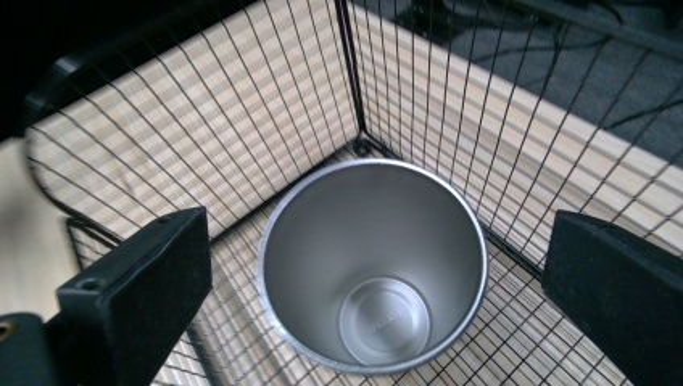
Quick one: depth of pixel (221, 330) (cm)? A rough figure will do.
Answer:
approx. 25 cm
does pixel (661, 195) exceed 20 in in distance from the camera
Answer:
no
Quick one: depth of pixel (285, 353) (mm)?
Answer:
approx. 231 mm
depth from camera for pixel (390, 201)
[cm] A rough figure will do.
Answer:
approx. 17 cm
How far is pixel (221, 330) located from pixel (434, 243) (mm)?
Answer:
approx. 164 mm
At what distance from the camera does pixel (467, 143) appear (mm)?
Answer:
approx. 299 mm
